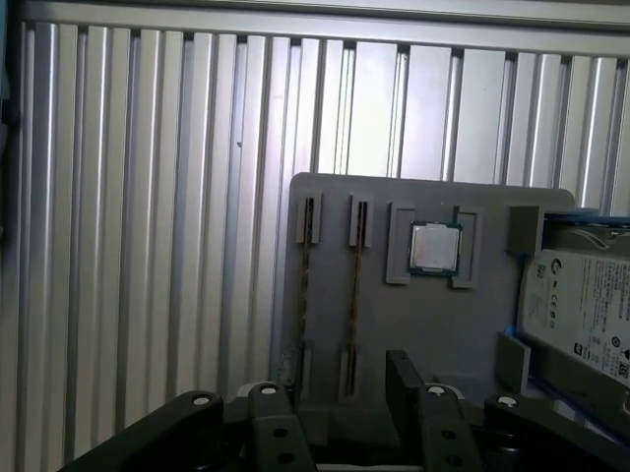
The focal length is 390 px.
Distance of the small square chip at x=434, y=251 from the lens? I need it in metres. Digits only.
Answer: 0.270
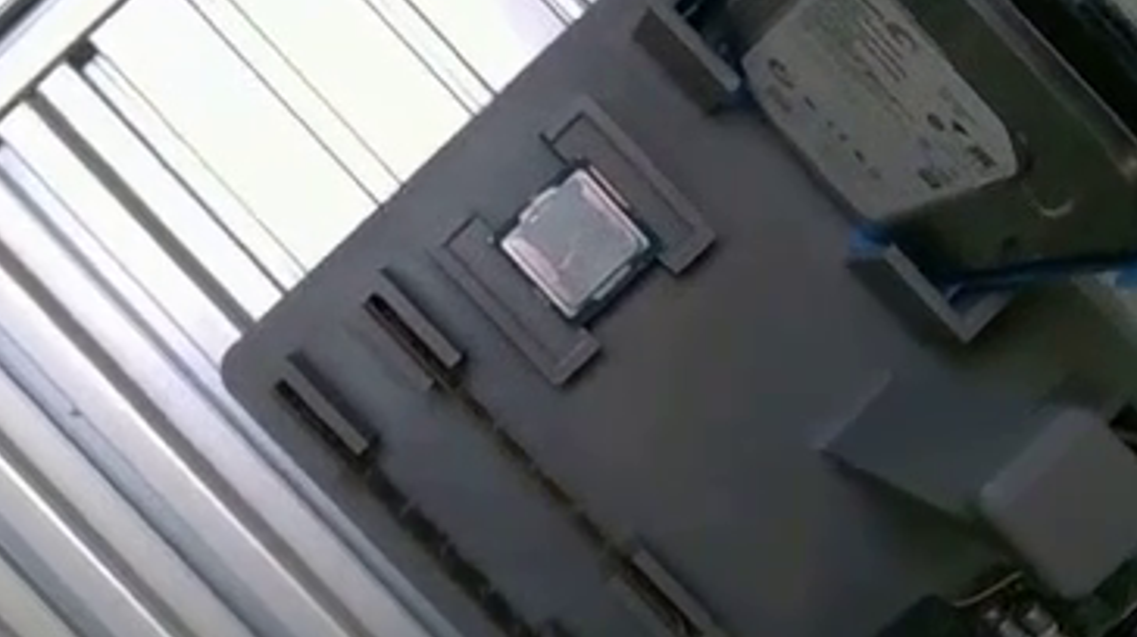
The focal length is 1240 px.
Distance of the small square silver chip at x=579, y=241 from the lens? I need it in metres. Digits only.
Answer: 0.355
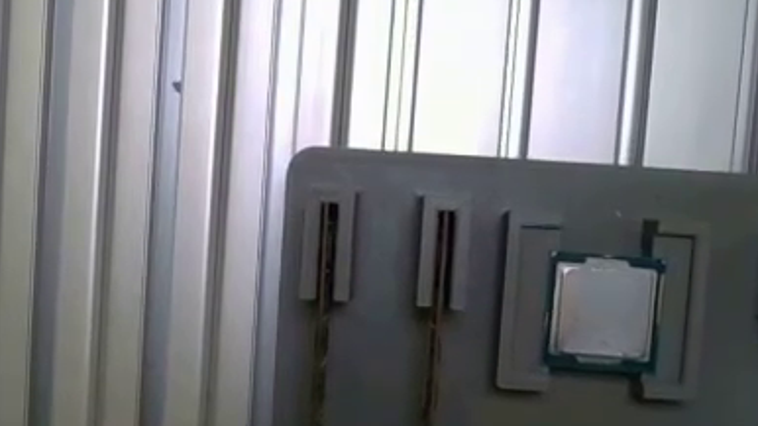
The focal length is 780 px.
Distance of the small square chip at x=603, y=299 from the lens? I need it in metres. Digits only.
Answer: 0.244
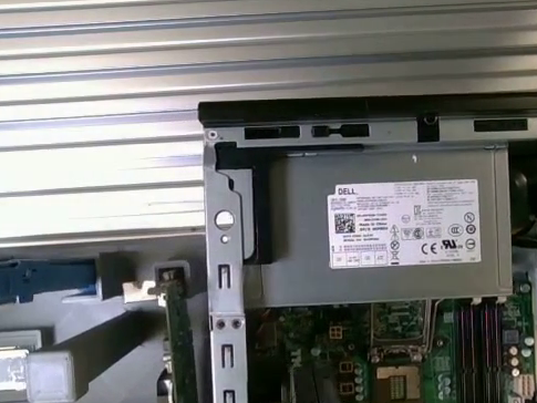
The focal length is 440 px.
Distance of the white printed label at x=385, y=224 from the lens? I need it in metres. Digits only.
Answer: 0.223
